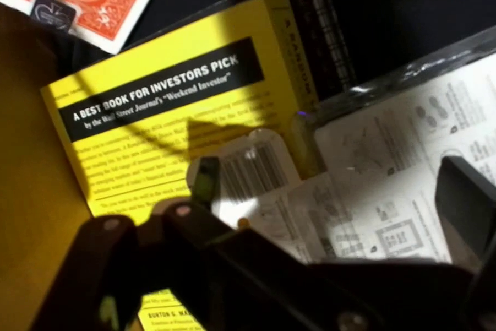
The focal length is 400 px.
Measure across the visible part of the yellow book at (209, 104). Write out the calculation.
Physical size ≈ 13.9 cm
Opposite edges: (71, 163), (307, 63)
Apparent size = √((307 − 71)² + (163 − 63)²) = 256 px
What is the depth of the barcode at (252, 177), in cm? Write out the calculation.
Physical size ≈ 2.2 cm
Opposite edges: (242, 150), (259, 195)
Apparent size = √((259 − 242)² + (195 − 150)²) = 48 px
Depth = focal length × physical size ÷ apparent size = 400 × 2.2 ÷ 48 = 18.3 cm
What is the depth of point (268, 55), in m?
0.17
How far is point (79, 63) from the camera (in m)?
0.24
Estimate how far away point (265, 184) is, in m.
0.18
